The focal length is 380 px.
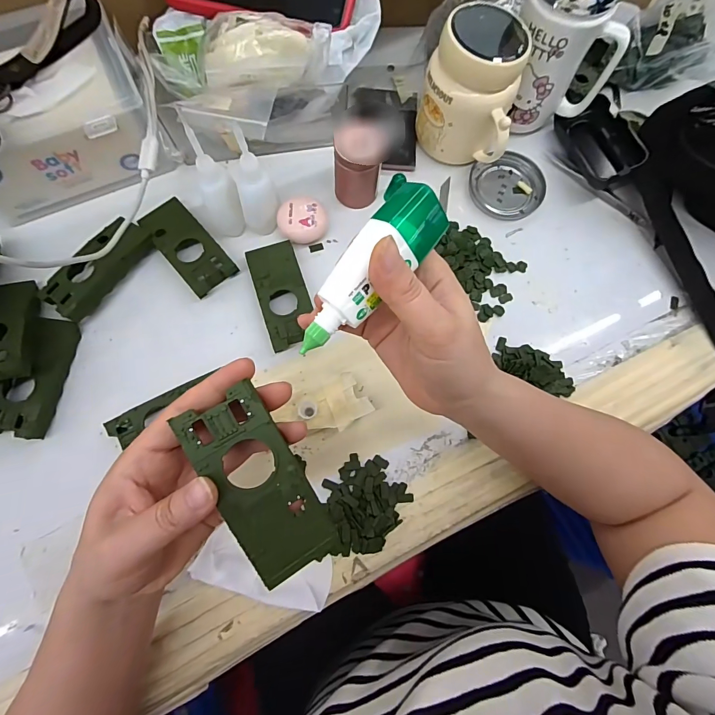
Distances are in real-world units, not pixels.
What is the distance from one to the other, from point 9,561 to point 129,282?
249mm

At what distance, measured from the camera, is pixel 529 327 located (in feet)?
1.199

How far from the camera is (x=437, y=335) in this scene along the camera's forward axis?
0.186 metres

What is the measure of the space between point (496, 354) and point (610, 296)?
5.44 inches

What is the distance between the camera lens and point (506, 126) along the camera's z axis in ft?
1.101

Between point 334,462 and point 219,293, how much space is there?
0.630 feet

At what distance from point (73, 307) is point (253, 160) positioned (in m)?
0.203

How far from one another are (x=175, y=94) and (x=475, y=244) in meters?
0.314

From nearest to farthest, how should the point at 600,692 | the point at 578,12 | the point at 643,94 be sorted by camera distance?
the point at 600,692, the point at 578,12, the point at 643,94

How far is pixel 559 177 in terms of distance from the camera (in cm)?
40.2

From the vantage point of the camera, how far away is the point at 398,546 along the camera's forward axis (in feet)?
1.031

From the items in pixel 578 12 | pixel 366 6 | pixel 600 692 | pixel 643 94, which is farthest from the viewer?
pixel 643 94

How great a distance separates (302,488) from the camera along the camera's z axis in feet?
0.676

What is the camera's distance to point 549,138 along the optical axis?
414 millimetres

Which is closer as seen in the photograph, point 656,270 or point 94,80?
point 94,80

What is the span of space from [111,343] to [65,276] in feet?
0.234

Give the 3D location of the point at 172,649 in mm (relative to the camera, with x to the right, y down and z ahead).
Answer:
(-139, 220, 283)

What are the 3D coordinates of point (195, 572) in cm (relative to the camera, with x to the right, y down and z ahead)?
(-12.9, 17.1, 29.9)

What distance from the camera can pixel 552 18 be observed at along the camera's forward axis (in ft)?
1.033

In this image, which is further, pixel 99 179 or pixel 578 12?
pixel 99 179

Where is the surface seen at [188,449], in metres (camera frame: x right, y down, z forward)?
(-0.086, 0.047, 0.192)

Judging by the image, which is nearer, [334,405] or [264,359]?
[334,405]

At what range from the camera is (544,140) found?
41.5 cm
